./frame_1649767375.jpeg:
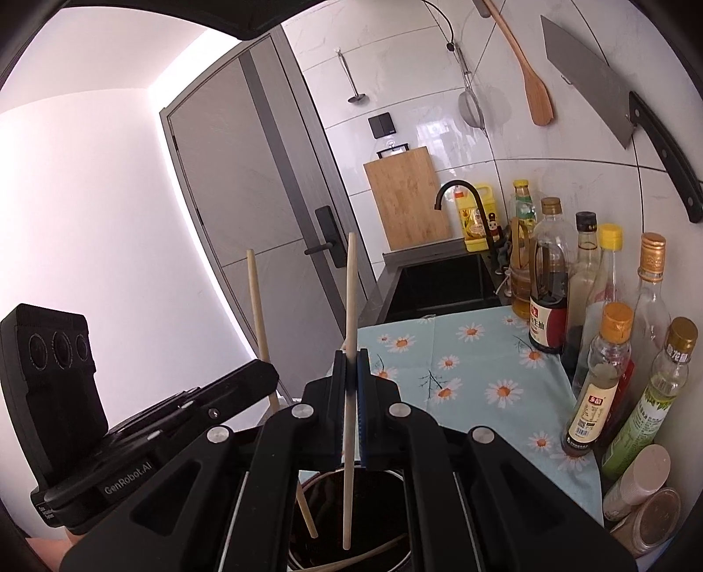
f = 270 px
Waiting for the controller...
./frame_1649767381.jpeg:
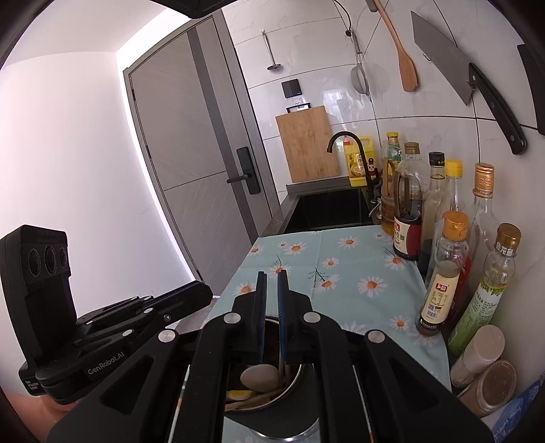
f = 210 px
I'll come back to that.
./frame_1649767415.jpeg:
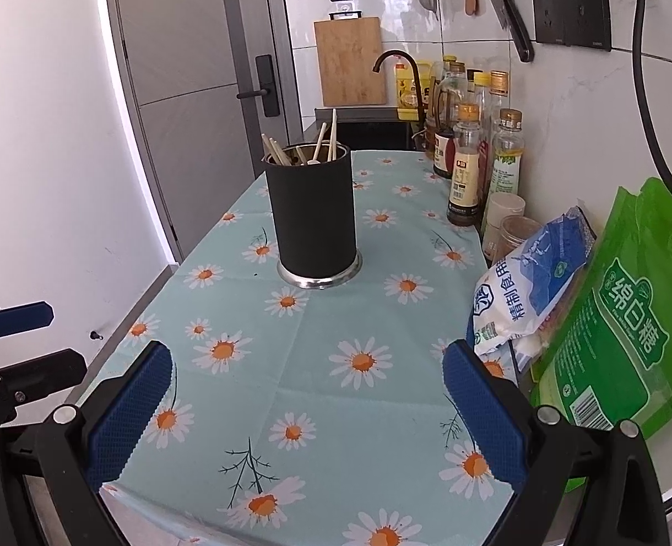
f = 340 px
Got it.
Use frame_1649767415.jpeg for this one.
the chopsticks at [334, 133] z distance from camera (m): 0.409
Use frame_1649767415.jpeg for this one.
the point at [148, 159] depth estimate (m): 1.538
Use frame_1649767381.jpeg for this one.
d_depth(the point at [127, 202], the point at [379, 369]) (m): 1.178
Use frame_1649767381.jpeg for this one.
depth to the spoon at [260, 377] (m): 0.144
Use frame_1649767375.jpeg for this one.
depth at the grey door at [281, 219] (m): 1.201
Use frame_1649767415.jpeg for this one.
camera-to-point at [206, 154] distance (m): 1.501
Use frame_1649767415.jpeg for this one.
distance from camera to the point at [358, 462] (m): 0.253
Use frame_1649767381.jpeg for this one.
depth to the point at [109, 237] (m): 1.072
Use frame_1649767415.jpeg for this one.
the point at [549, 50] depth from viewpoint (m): 0.289
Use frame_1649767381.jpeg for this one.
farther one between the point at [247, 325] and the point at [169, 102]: point at [169, 102]
